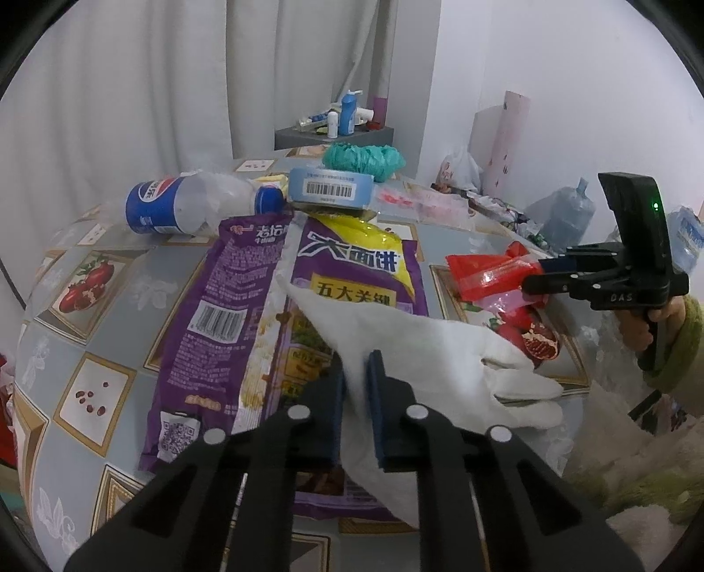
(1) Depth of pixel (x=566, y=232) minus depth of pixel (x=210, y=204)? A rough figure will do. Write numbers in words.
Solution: Eight hundred ninety-one millimetres.
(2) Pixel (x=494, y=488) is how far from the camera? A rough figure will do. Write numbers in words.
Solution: Fifty millimetres.
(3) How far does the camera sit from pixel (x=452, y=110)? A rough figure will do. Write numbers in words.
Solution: One thousand two hundred eighteen millimetres.
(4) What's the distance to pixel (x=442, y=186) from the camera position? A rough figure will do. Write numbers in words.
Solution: One thousand four hundred two millimetres.
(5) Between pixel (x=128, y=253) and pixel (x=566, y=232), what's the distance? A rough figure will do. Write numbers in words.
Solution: One thousand seven hundred forty-six millimetres.
